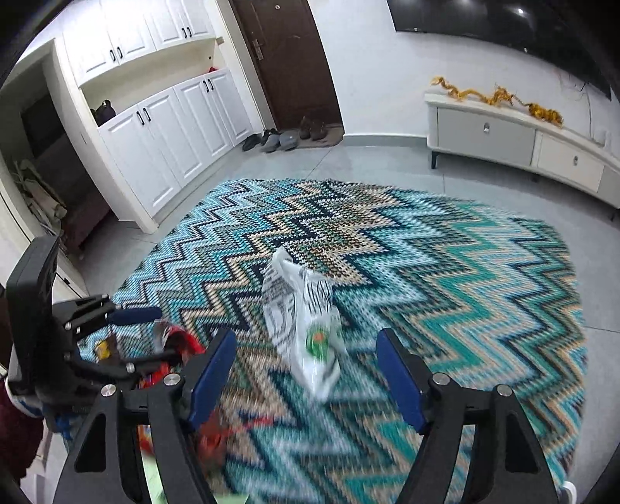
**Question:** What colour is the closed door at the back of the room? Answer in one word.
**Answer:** Brown

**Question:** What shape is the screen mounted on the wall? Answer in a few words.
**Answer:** A wide, flat rectangle.

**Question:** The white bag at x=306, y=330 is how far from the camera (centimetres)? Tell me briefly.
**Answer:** Depth: 13.6 cm.

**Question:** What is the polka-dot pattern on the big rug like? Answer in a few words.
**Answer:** It's zigzags, not polka dots.

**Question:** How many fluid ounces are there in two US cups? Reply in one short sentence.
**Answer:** Two US cups hold 16 US fluid ounces.

